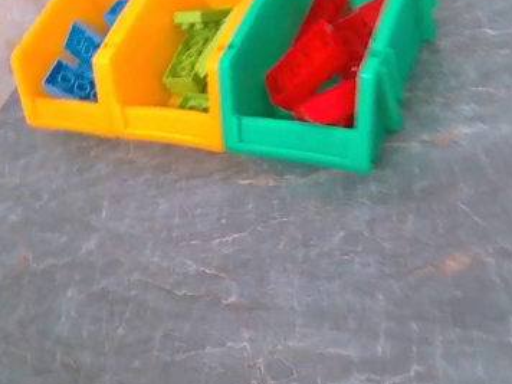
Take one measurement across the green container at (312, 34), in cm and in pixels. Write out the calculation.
Physical span ≈ 13.4 cm
Endpoints: (242, 24), (417, 51)
Span in the image = √((417 - 242)² + (51 - 24)²) = 177 px
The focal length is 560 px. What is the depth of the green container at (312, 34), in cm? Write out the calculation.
Distance = focal length · physical span / span in the image = 560 · 13.4 / 177 = 42.4 cm
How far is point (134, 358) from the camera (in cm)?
41.4
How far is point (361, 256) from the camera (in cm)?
38.5
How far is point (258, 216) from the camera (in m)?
0.433
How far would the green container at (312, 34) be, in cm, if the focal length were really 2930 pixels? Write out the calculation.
Distance = focal length · physical span / span in the image = 2930 · 13.4 / 177 = 221.8 cm
